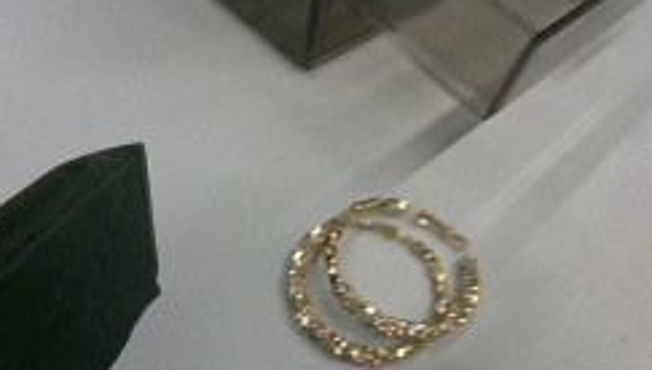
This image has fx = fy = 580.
Question: What's the 3D distance the spot at (210, 183) to the spot at (621, 304) (cm)? Reply in plain English.
Answer: They're about 12.7 cm apart.

Question: depth from camera for the spot at (173, 135)
Report lengths in cm. Reply in plain English.
Answer: 18.5 cm from the camera.

Question: In this image, is the spot at (621, 304) over 7 cm away from the camera? (Y/N)
Answer: Y

Question: Is it the spot at (468, 368) or the spot at (202, 108) that's farther from the camera? Reply in plain English.
Answer: The more distant is the spot at (202, 108).

Question: I want to know how far the spot at (210, 183) is from the camera. Report lengths in cm. Reply in plain English.
Answer: Somewhere near 17.6 cm.

Question: Between the spot at (245, 293) and the spot at (167, 100), which is nearer the lens? Reply in plain English.
Answer: The spot at (245, 293).

